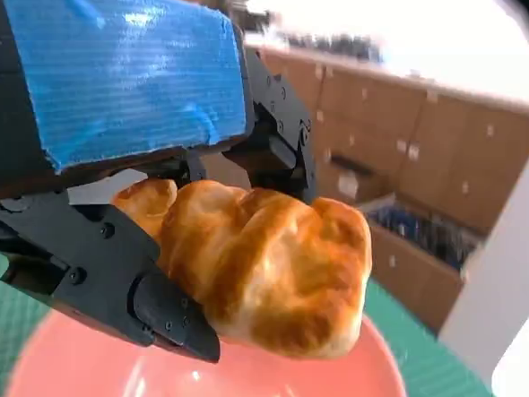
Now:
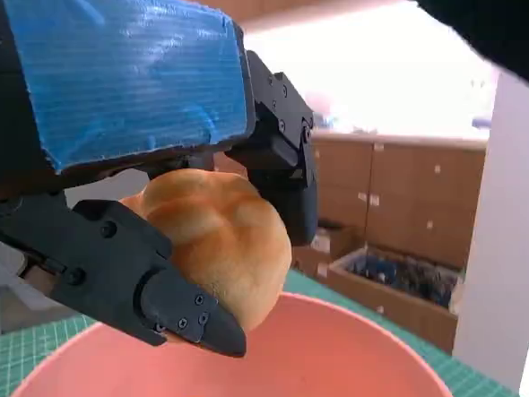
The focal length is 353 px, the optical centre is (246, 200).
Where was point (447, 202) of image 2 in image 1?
[490, 167]
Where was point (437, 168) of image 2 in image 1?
[490, 129]
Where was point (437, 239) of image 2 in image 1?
[468, 203]
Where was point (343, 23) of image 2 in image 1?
out of view
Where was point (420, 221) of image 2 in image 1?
[455, 181]
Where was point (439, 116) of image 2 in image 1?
[510, 70]
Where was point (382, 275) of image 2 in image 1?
[402, 227]
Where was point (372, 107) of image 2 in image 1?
[435, 50]
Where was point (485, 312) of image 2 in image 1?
[492, 286]
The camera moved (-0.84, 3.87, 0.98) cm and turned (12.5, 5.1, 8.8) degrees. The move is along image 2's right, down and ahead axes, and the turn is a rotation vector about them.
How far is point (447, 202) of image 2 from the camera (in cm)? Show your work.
Same point in image 1: (490, 167)
Lens distortion: small
With the camera's turn undone = (490, 167) rotated by (-12.5, -5.1, -8.8) degrees = (443, 211)
Disparity in y = 211 - 202 = 9 px, too small to triangulate
Estimated depth: about 155.5 cm
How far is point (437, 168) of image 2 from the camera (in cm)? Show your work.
Same point in image 1: (490, 129)
Lens distortion: small
With the camera's turn undone = (490, 129) rotated by (-12.5, -5.1, -8.8) degrees = (433, 177)
Disparity in y = 177 - 168 = 9 px, too small to triangulate
Estimated depth: about 156.5 cm
